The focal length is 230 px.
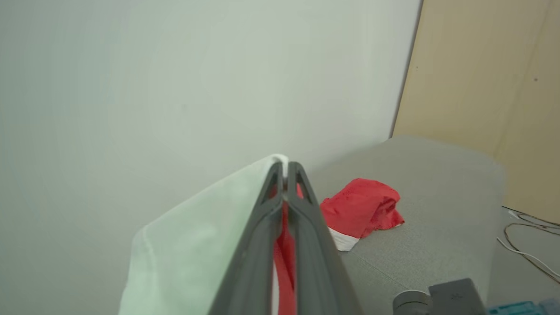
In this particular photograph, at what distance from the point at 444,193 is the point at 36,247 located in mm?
1029

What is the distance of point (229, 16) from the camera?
561mm

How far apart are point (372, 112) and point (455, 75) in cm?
45.9

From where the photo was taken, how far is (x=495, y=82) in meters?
1.120

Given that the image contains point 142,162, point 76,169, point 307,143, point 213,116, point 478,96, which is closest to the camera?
point 76,169

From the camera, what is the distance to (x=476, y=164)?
95.9 centimetres

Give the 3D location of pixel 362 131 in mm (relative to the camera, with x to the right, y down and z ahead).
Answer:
(476, -153, 1328)

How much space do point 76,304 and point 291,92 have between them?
795 millimetres

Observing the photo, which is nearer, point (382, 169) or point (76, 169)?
point (76, 169)

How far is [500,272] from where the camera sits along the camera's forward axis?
2.792ft

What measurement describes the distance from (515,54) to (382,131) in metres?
0.753

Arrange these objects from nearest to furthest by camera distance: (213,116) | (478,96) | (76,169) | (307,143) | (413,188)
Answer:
1. (76,169)
2. (213,116)
3. (413,188)
4. (307,143)
5. (478,96)

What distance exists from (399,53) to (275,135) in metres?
1.082

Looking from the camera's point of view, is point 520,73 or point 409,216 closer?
point 409,216

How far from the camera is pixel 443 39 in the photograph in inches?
46.64

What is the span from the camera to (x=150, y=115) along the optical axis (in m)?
0.494

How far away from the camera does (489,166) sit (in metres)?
0.948

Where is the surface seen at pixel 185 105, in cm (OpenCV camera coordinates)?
(-22.2, -12.3, 54.5)

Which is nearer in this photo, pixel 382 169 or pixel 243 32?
pixel 243 32

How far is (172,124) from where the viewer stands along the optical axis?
1.752 feet

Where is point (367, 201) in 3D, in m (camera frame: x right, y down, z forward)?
(0.211, 0.106, 0.545)

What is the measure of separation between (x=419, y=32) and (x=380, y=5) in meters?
0.353

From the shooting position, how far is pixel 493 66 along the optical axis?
110.6 centimetres
